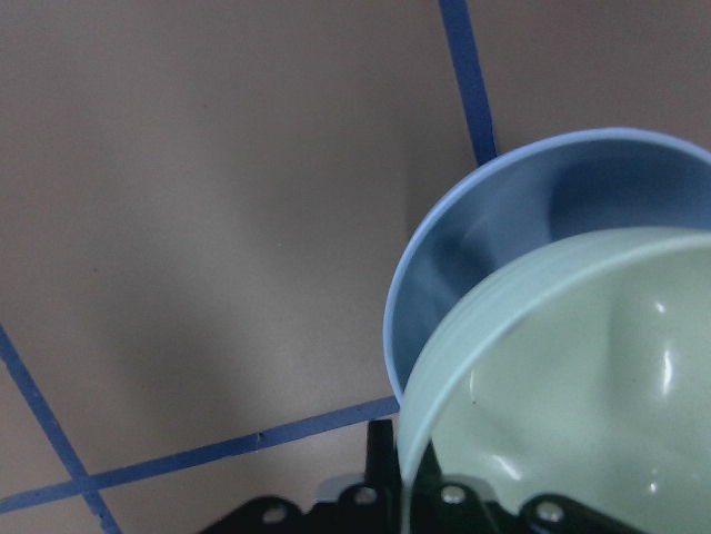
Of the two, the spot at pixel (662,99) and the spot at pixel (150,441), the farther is the spot at pixel (150,441).
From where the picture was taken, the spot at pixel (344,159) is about nine inches away.
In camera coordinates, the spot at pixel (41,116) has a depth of nine inches.
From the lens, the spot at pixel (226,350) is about ten inches away.
